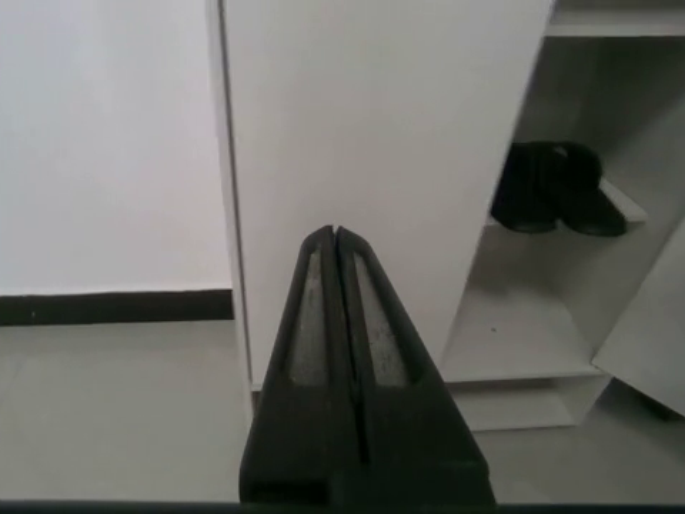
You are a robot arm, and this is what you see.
dist the surface at (661, 470) to the floor @ (56, 414) (inches):
32.5
dist the surface at (54, 160) to the surface at (630, 476) (inches):
33.9
dist the surface at (52, 53) to the surface at (681, 30) (inches):
24.2
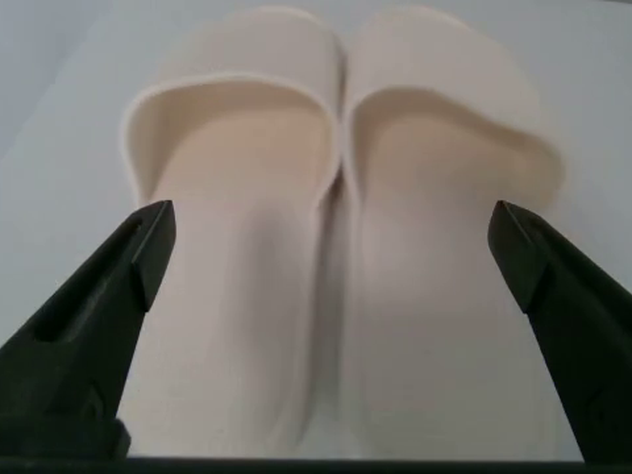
dist the surface at (573, 333) to the surface at (503, 158) (inches):
6.5
dist the surface at (327, 223) to the surface at (115, 249) (inches):
4.8
dist the surface at (50, 324) to the surface at (403, 178) (inches):
7.0
